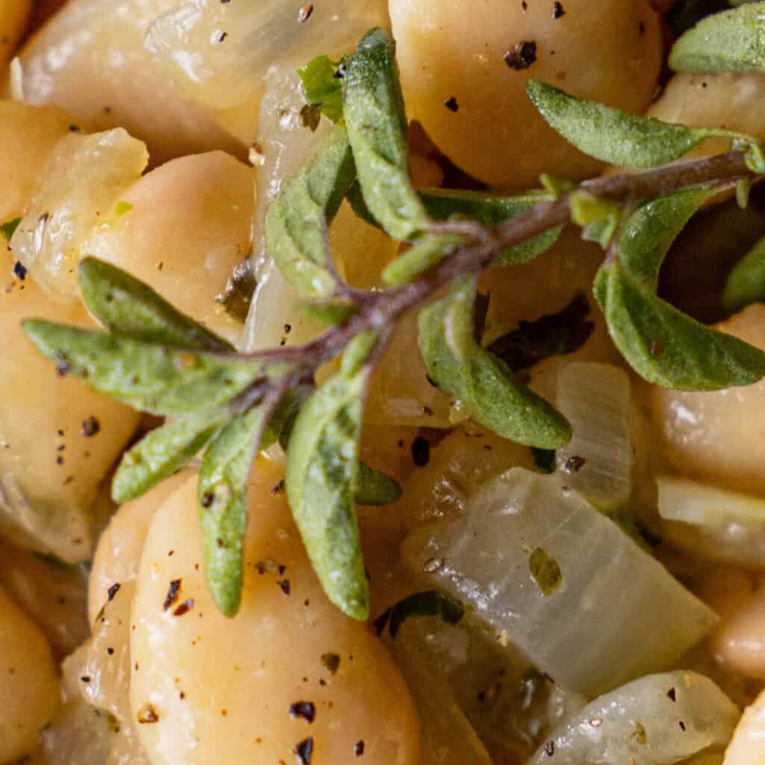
Judging from the image, how far is the oregano leaf at (331, 485) from the point at (131, 318)?
Answer: Approximately 1.4 centimeters
What's the distance between the point at (83, 471) and the point at (334, 377)?
Answer: Approximately 3.2 centimeters
Which is nearer to us in this shot, the point at (131, 318) or the point at (83, 471)?
Answer: The point at (131, 318)
